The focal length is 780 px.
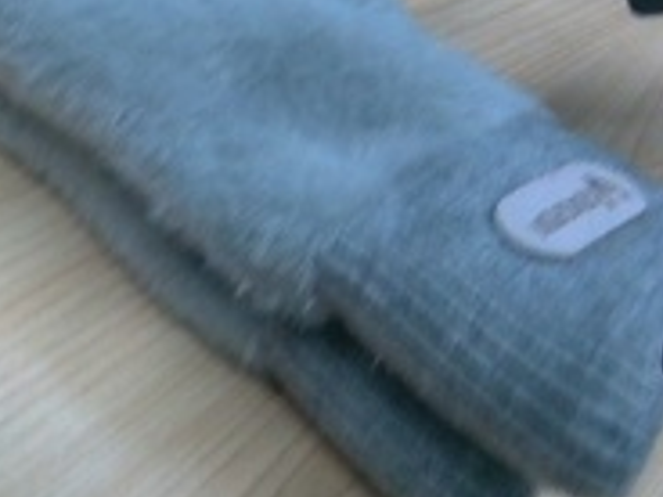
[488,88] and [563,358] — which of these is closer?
[563,358]

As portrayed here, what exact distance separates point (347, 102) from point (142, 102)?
0.156 feet

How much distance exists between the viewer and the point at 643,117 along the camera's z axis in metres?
0.309

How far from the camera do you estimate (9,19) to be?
0.608 ft

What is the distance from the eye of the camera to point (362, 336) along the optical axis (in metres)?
0.161

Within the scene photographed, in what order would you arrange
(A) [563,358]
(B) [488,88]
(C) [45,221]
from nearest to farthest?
1. (A) [563,358]
2. (B) [488,88]
3. (C) [45,221]

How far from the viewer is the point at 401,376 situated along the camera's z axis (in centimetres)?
15.8

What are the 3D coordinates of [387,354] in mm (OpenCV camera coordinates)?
(10, 20, 156)

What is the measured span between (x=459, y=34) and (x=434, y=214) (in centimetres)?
18.5

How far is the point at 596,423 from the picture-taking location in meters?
0.135

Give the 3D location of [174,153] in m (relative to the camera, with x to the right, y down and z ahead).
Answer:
(-0.036, -0.022, 0.173)

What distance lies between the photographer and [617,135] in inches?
11.71

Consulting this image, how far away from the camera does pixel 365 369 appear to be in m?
0.166

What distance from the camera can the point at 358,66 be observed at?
17.7cm

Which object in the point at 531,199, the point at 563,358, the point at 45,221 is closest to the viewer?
the point at 563,358

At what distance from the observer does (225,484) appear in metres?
0.168

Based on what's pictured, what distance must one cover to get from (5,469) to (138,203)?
6.8cm

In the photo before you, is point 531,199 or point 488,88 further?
point 488,88

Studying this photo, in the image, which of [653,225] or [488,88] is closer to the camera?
[653,225]

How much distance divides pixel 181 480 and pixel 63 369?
0.038 meters

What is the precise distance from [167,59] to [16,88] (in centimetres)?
4.3

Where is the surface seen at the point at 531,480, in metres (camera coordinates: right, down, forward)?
(0.035, 0.041, 0.148)

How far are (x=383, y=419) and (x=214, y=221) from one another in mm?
54
